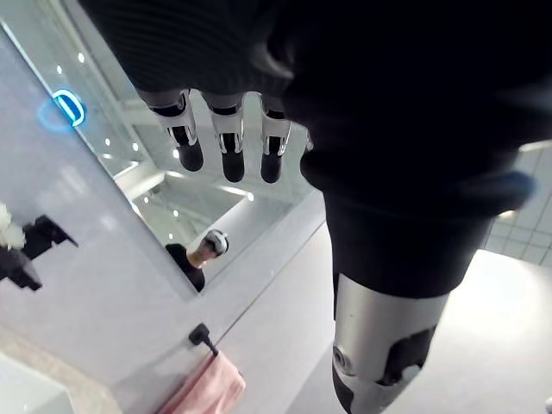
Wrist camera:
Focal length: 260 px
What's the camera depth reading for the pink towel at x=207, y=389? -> ~68.1 centimeters
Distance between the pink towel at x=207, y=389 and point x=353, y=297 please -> ~78.0 centimeters
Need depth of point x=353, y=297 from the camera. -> ~6.9 centimeters
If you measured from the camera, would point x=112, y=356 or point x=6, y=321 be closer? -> point x=6, y=321
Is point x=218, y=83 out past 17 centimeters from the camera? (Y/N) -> N
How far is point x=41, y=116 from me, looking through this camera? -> ~39.5 centimeters
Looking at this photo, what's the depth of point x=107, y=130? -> ~46.4 centimeters
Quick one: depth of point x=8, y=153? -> ~37.5 centimeters
